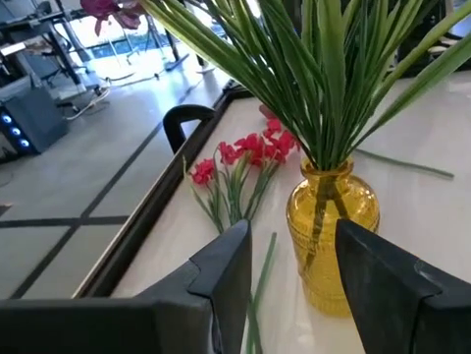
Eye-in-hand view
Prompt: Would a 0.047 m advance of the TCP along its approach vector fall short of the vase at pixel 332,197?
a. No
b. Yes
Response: b

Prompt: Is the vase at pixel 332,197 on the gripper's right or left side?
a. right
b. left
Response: a

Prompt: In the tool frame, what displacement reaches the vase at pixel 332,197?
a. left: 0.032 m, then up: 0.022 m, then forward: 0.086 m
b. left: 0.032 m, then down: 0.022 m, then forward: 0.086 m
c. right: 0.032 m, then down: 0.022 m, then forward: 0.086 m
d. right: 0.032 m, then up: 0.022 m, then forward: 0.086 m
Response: c

